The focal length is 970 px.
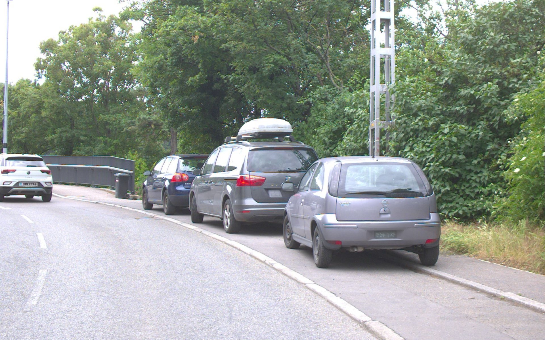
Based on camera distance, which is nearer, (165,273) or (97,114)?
(165,273)

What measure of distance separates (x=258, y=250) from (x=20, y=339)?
268 inches

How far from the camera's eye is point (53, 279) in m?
12.0

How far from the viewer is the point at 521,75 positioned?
14982 millimetres

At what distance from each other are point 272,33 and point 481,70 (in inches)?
242

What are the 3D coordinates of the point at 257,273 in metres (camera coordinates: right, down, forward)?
(-0.17, 1.36, 12.41)

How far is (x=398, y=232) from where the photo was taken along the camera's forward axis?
1216 centimetres

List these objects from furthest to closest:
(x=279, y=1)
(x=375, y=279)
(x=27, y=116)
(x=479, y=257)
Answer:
1. (x=27, y=116)
2. (x=279, y=1)
3. (x=479, y=257)
4. (x=375, y=279)

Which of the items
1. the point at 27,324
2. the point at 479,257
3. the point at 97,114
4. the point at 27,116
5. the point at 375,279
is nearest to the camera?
the point at 27,324

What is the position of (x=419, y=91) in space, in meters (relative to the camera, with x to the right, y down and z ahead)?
(2.51, -1.26, 16.43)

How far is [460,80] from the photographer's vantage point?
621 inches

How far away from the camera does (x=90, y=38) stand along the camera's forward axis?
163 feet

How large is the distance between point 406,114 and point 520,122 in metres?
2.44

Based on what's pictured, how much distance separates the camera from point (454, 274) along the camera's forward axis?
1189 centimetres

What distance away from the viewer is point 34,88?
53841mm

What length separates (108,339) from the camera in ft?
26.4

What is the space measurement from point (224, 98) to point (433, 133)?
13643 millimetres

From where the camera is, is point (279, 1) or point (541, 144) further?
point (279, 1)

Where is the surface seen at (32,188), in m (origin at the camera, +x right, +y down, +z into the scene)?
(-7.47, 0.68, 30.48)

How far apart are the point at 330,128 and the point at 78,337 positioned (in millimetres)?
11574

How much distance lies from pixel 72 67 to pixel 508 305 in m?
42.8

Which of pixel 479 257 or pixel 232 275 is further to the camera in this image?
pixel 479 257

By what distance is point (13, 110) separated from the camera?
5052 centimetres
